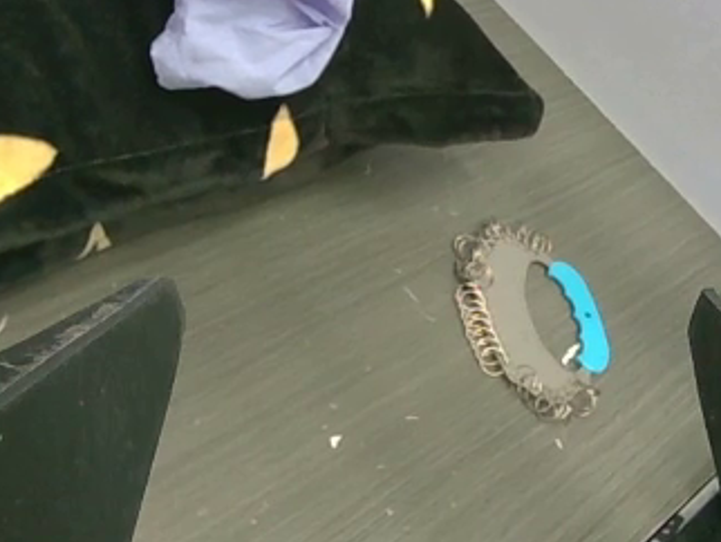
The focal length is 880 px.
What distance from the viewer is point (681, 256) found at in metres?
0.88

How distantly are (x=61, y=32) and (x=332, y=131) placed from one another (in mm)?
224

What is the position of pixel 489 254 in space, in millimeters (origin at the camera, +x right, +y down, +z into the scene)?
(119, -16, 800)

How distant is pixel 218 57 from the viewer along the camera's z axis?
0.55 meters

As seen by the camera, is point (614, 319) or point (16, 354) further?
point (614, 319)

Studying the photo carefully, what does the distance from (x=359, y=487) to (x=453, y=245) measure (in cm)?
25.2

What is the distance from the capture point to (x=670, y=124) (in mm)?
982

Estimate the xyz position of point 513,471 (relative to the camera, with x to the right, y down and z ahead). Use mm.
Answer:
(118, 153, 678)

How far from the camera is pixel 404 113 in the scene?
694 mm

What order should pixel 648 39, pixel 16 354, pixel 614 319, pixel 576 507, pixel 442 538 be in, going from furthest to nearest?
1. pixel 648 39
2. pixel 614 319
3. pixel 576 507
4. pixel 442 538
5. pixel 16 354

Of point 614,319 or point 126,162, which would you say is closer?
point 126,162

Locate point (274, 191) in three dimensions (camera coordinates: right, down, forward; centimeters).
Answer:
(-7.3, -6.9, 76.5)

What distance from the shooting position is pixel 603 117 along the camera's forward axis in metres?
0.98

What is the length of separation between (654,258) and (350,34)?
1.357ft

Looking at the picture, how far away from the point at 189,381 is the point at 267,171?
159mm

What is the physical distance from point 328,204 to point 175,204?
147 mm

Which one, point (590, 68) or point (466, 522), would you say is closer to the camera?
point (466, 522)

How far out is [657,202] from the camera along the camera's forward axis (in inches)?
36.39

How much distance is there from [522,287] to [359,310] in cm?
16.2

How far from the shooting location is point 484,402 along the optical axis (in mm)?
706

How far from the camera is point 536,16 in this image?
1.08 m

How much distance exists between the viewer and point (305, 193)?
0.78 metres

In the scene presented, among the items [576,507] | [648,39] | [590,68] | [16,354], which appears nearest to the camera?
[16,354]
